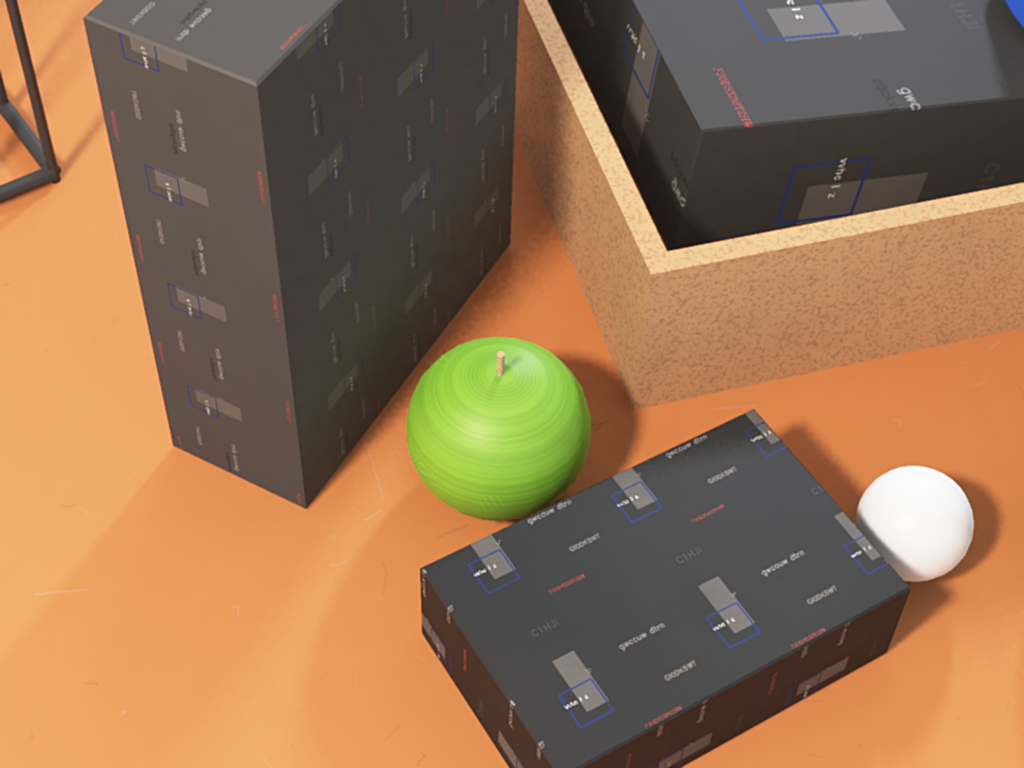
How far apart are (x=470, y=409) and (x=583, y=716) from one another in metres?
0.113

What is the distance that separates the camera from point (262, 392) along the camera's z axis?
22.40 inches

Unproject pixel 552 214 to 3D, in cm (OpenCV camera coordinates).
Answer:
(1.7, -7.1, 70.7)

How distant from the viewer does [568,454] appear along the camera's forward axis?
0.579m

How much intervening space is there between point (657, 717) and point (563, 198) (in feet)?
0.805

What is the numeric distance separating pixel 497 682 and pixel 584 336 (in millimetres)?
186

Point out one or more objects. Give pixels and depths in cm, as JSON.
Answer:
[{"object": "ball", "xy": [916, 521], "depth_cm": 57.0}]

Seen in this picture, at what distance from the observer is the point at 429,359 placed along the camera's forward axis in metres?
0.658

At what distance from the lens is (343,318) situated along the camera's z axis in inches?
22.57

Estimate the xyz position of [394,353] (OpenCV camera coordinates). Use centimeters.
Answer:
(-4.4, -1.1, 62.8)

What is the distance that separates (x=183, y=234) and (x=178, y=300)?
0.114 feet

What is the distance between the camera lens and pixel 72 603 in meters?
0.584

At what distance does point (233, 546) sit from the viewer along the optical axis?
0.600 m

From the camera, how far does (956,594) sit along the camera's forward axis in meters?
0.595

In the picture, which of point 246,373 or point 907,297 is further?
point 907,297

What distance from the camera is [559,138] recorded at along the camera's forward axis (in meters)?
0.671

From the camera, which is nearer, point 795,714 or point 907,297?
point 795,714

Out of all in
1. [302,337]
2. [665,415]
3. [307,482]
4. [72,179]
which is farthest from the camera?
[72,179]
